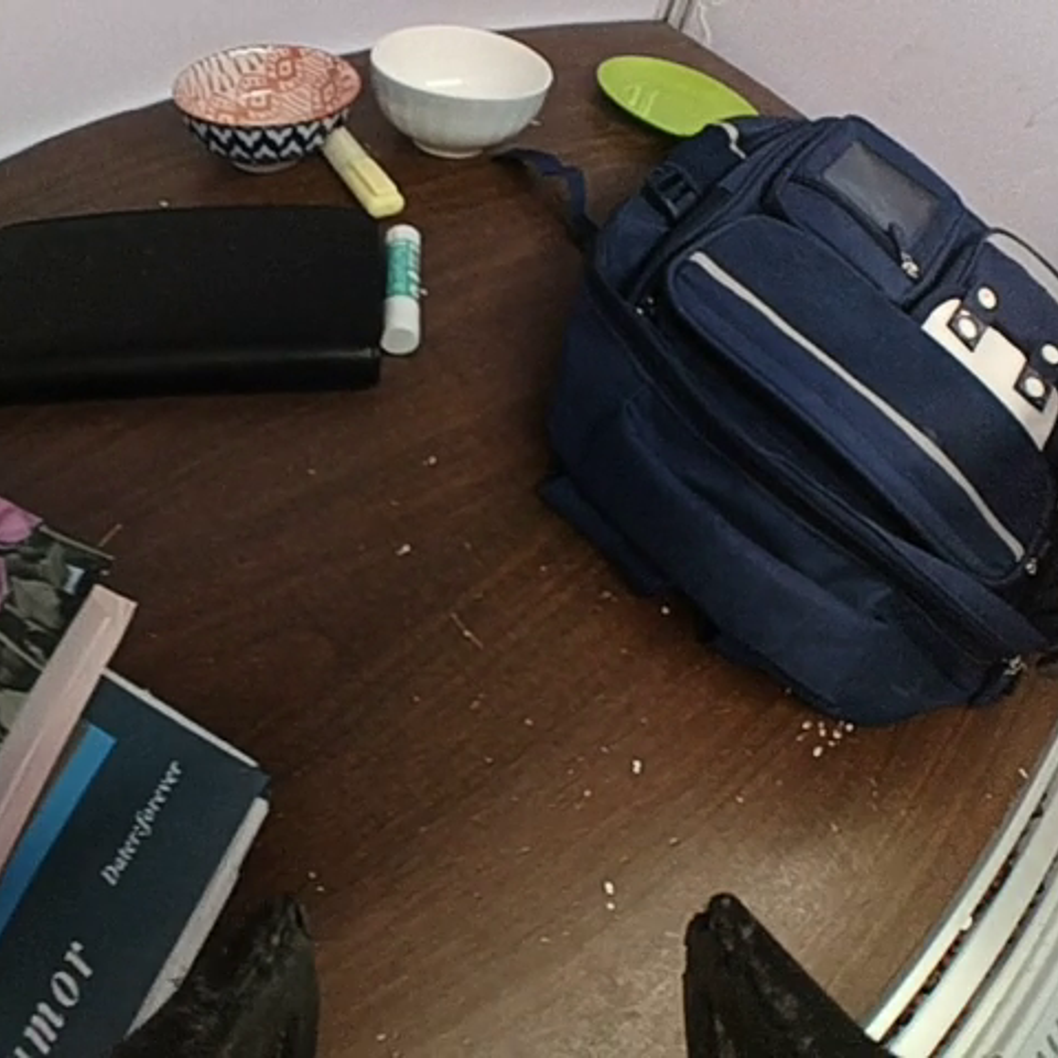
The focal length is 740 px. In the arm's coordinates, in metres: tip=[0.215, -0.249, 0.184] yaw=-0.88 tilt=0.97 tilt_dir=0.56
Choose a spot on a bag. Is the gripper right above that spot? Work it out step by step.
Bag: at (834, 402)
Spot straight below the gripper: (409, 939)
Offset right in the image ~ 0.180 m
Offset up in the image ~ 0.222 m
Image right, in the arm's axes = (cos(yaw), sin(yaw)) = (cos(-0.88), sin(-0.88)) = (0.637, -0.771)
Image up, in the arm's axes = (-sin(yaw), cos(yaw)) = (0.771, 0.637)
Move = offset right * image right + offset up * image up = 0.180 * (0.637, -0.771) + 0.222 * (0.771, 0.637) = (0.286, 0.003) m
Goal = tip + move = (0.215, -0.249) + (0.286, 0.003) = (0.501, -0.246) m
Distance to move = sqrt(0.286**2 + 0.003**2) = 0.286 m
Lined up (within 0.02 m)? 0.286 >= 0.02, so no
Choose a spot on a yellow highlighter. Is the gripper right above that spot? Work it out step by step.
Yellow highlighter: at (358, 170)
Spot straight below the gripper: (409, 939)
Offset right in the image ~ -0.063 m
Offset up in the image ~ 0.405 m
Image right, in the arm's axes = (cos(yaw), sin(yaw)) = (cos(-0.88), sin(-0.88)) = (0.637, -0.771)
Image up, in the arm's axes = (-sin(yaw), cos(yaw)) = (0.771, 0.637)
Move = offset right * image right + offset up * image up = -0.063 * (0.637, -0.771) + 0.405 * (0.771, 0.637) = (0.272, 0.307) m
Goal = tip + move = (0.215, -0.249) + (0.272, 0.307) = (0.487, 0.058) m
Distance to move = sqrt(0.272**2 + 0.307**2) = 0.410 m
Lined up (within 0.02 m)? 0.410 >= 0.02, so no
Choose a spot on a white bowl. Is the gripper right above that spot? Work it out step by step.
White bowl: at (457, 98)
Spot straight below the gripper: (409, 939)
Offset right in the image ~ -0.009 m (measured parallel to the ground, though from here the point appears right of the landing spot)
Offset up in the image ~ 0.424 m
Image right, in the arm's axes = (cos(yaw), sin(yaw)) = (cos(-0.88), sin(-0.88)) = (0.637, -0.771)
Image up, in the arm's axes = (-sin(yaw), cos(yaw)) = (0.771, 0.637)
Move = offset right * image right + offset up * image up = -0.009 * (0.637, -0.771) + 0.424 * (0.771, 0.637) = (0.321, 0.277) m
Goal = tip + move = (0.215, -0.249) + (0.321, 0.277) = (0.536, 0.028) m
Distance to move = sqrt(0.321**2 + 0.277**2) = 0.424 m
Lined up (within 0.02 m)? 0.424 >= 0.02, so no
